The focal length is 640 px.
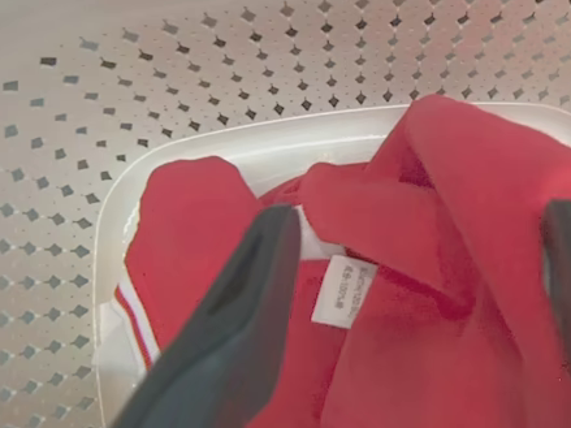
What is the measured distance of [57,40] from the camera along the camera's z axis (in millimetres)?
191

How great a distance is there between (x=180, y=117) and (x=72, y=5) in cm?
6.4

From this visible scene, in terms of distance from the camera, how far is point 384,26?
19.7 cm

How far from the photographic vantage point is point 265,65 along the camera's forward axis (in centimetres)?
21.4

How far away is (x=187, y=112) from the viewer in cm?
23.4

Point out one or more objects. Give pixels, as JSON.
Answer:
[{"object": "clothes", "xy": [428, 394]}]

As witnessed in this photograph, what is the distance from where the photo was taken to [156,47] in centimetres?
20.0

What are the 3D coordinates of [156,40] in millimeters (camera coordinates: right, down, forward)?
(-38, -52, 198)

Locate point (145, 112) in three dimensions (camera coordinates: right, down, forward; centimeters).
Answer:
(-4.7, -3.5, 22.9)

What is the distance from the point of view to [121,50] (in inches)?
7.84

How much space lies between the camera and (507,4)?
184 mm

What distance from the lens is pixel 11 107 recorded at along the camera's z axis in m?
0.203
